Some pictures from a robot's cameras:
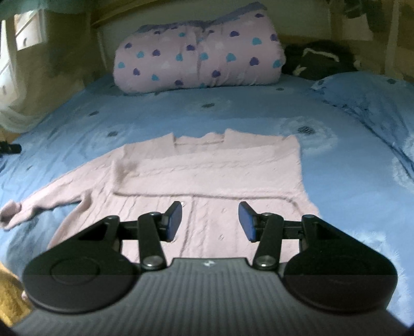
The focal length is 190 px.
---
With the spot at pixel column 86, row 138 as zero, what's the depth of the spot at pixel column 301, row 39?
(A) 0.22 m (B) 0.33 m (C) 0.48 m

(C)

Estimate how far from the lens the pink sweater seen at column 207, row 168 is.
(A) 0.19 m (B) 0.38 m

(B)

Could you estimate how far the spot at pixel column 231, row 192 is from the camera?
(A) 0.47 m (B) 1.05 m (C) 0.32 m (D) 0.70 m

(C)

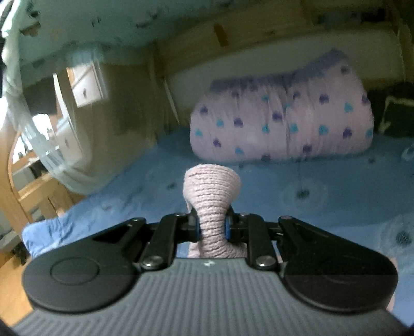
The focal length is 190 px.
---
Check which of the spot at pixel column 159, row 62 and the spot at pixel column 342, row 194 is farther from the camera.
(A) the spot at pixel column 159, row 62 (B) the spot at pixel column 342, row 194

(A)

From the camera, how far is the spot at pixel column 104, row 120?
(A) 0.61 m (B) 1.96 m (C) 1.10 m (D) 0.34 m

(C)

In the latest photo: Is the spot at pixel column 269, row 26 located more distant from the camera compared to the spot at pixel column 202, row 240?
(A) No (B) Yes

(B)

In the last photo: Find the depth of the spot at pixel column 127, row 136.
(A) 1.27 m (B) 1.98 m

(A)

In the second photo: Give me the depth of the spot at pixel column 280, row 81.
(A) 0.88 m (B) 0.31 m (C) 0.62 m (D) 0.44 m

(A)

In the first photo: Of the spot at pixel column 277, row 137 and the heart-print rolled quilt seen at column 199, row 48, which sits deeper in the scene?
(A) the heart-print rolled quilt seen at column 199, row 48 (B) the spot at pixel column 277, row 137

(A)

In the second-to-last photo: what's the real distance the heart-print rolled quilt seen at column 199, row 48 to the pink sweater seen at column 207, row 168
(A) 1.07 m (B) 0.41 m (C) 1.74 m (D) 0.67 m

(D)

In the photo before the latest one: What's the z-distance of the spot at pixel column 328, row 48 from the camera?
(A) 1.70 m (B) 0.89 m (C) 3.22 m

(B)

